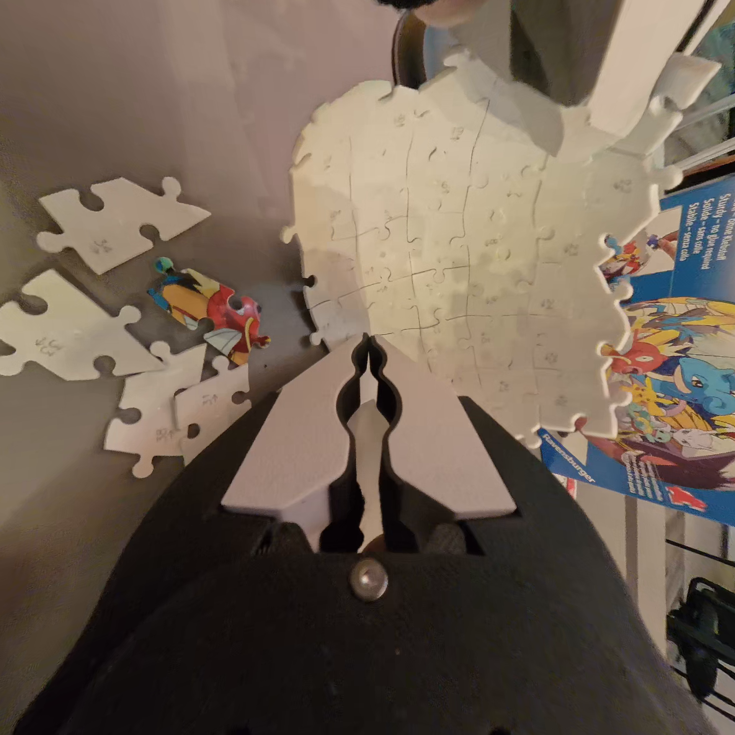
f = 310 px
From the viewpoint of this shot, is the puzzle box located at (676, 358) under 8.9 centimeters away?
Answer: no
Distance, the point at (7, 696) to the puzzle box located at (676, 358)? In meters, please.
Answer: 0.309
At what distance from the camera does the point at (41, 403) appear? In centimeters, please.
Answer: 9.1
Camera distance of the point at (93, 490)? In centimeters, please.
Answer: 9.9
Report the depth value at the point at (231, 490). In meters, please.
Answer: 0.067
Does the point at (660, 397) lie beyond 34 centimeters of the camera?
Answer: no
